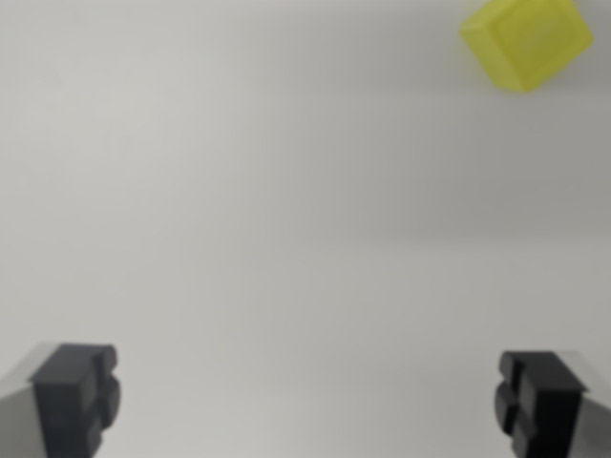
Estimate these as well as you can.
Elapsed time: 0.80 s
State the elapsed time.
The elapsed time is 0.80 s.
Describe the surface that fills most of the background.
It is a plain, smooth grey surface with soft, faint bands of shadow.
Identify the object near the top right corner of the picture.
It is a yellow cube.
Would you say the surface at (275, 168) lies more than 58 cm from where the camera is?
no
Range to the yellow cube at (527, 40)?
31.2 cm
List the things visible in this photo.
A yellow cube, a plain grey surface and two dark gripper fingers are in view.
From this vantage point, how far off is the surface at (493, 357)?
45.7 cm
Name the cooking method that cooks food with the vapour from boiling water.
Steaming
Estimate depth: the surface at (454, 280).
42.9 cm
